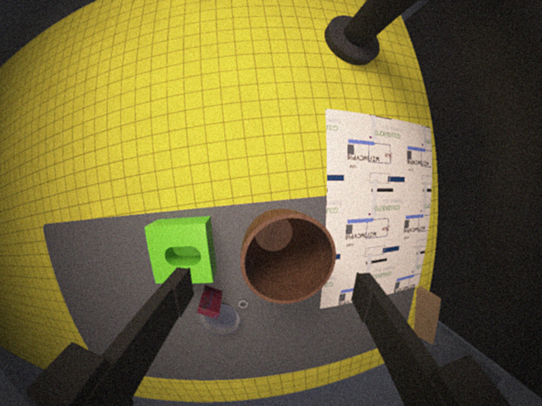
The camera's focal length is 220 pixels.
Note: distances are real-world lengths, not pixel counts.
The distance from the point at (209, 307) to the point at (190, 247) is 3.1 inches.
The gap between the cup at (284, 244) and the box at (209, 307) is 2.8 inches.
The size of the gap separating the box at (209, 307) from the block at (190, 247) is 1.0 inches.
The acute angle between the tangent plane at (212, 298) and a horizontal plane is 90 degrees.
